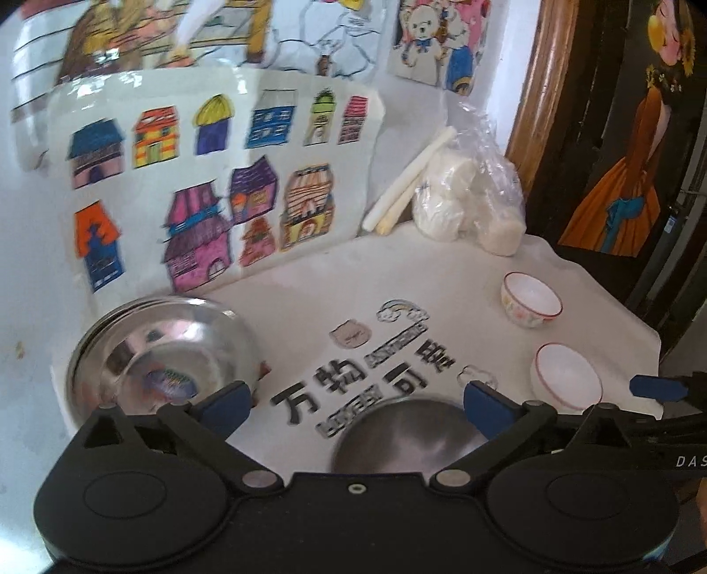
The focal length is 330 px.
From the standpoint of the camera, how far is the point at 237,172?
11.27 inches

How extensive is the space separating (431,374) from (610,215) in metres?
1.002

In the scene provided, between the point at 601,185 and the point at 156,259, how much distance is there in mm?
1086

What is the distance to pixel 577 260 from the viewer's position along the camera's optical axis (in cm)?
93.4

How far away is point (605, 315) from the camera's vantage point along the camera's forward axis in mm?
444

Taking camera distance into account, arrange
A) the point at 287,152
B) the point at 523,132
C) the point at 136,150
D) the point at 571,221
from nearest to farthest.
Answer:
1. the point at 136,150
2. the point at 287,152
3. the point at 523,132
4. the point at 571,221

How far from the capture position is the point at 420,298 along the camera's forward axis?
0.393 m

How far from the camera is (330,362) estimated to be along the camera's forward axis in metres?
0.296

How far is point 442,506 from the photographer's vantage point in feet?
0.168

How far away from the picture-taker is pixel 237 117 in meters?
0.250

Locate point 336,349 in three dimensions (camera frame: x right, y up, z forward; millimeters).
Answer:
(-19, -42, 308)

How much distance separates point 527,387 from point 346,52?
1.343 feet

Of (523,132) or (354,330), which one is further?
(523,132)

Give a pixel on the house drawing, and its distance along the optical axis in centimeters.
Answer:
[197,239], 29.7 centimeters

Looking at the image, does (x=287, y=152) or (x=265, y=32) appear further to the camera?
(x=287, y=152)

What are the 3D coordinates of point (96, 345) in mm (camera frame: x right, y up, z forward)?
(-224, -35, 217)

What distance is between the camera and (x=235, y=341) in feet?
0.844

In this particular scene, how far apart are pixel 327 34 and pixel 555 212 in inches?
30.93
